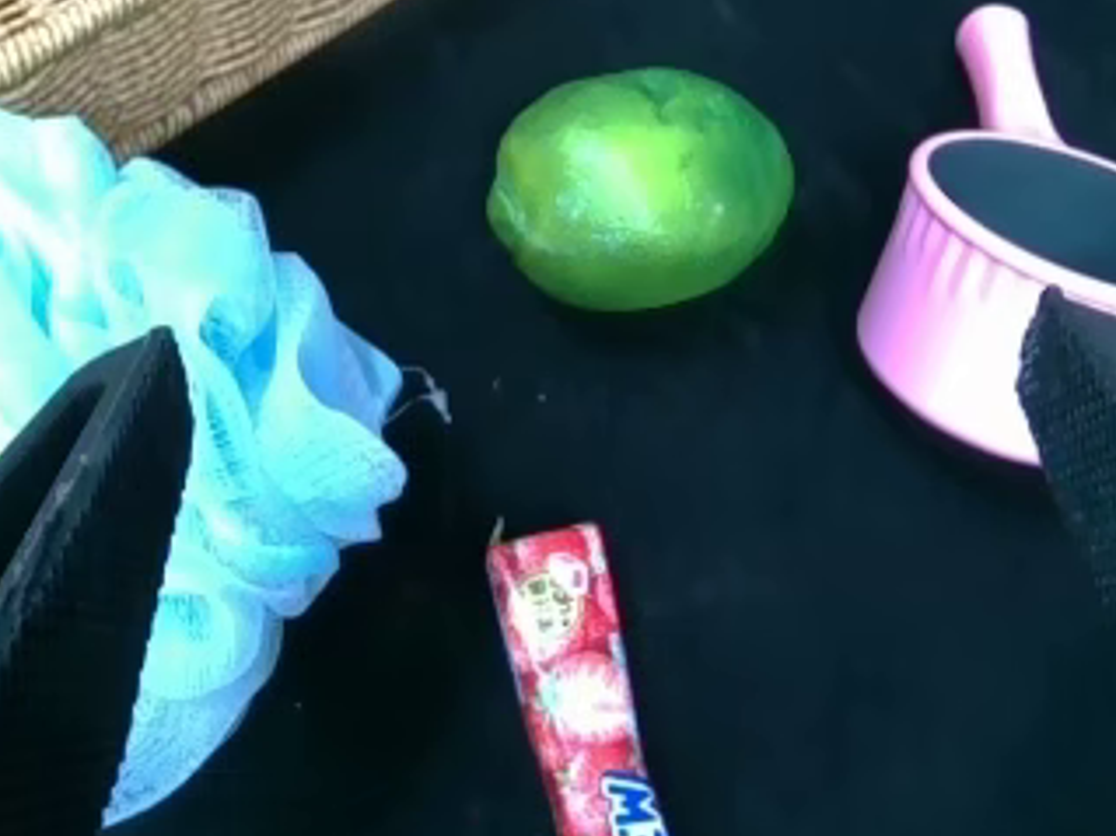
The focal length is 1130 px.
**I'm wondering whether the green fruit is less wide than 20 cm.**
Yes.

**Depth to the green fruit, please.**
~28.0 cm.

